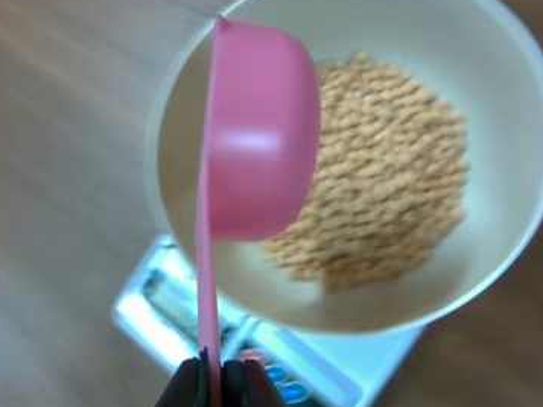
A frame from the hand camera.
Input: As seen in the photo, which lies farther from the camera: the surface at (457, 388) or the surface at (169, 132)? Return JSON.
Output: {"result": "surface at (457, 388)"}
Input: What's the z-distance of the surface at (443, 394) from the camera? (in millimeters) Return JSON.
Output: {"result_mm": 272}
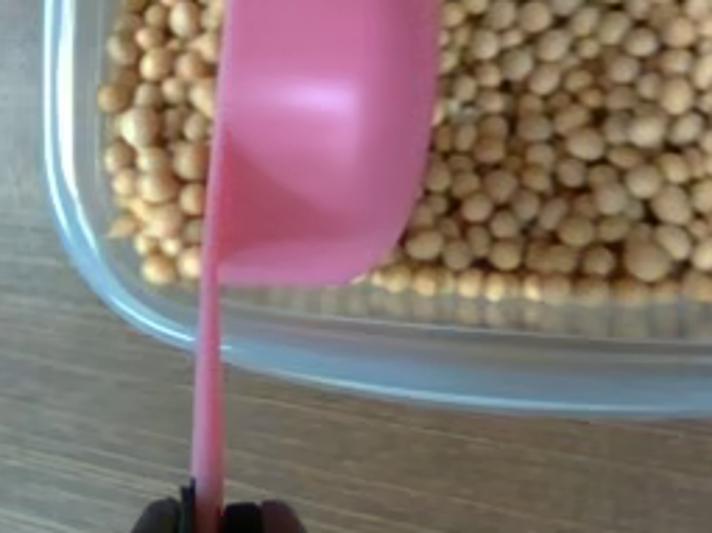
Input: As seen in the photo, which lies farther from the camera: the surface at (515, 196) or the surface at (534, 394)? Return JSON.
Output: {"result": "surface at (515, 196)"}
Input: What's the z-distance of the surface at (517, 450) from the camera? (in millimeters) Return JSON.
Output: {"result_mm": 229}
